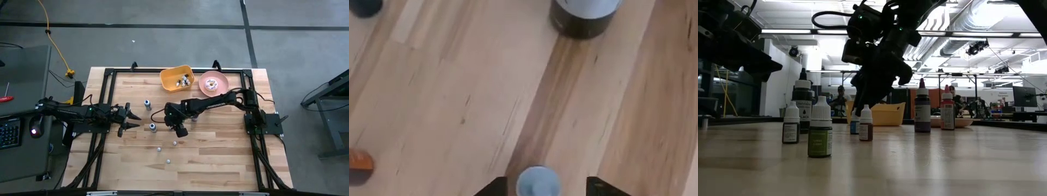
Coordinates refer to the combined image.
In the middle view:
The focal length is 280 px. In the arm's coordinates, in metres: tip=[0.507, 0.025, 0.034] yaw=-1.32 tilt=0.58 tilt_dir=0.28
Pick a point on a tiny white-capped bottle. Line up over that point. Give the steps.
Tiny white-capped bottle: pixel (538, 188)
Spot straight below the gripper: (550, 187)
Offset right in the image ≈ -0.004 m
Offset up in the image ≈ -0.001 m
Image right, in the arm's axes = (cos(yaw), sin(yaw)) = (cos(-1.32), sin(-1.32)) = (0.248, -0.969)
Image up, in the arm's axes = (-sin(yaw), cos(yaw)) = (0.969, 0.248)
Move = offset right × image right + offset up × image up = -0.004 × (0.248, -0.969) + (-0.001) × (0.969, 0.248) = (-0.002, 0.004) m
New position = tip + move = (0.507, 0.025) + (-0.002, 0.004) = (0.505, 0.029) m
Distance to move = √((-0.002)² + 0.004²) = 0.004 m
Lined up before the move (within 0.02 m)? 0.004 < 0.02, so yes
